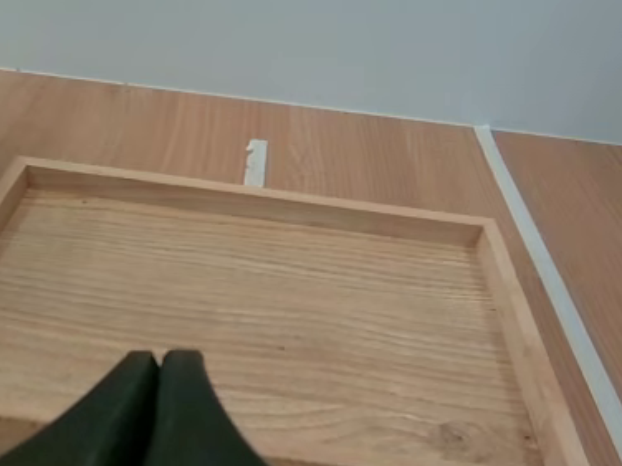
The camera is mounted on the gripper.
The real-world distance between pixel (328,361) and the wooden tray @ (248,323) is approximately 3.9 centimeters.
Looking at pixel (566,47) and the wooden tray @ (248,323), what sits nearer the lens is the wooden tray @ (248,323).
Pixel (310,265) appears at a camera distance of 32.4 centimeters.
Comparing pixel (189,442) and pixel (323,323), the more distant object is pixel (323,323).
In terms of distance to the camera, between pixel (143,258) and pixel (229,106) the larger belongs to pixel (229,106).
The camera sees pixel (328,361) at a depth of 27.8 centimeters.
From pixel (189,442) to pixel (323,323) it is 21.6 centimeters.
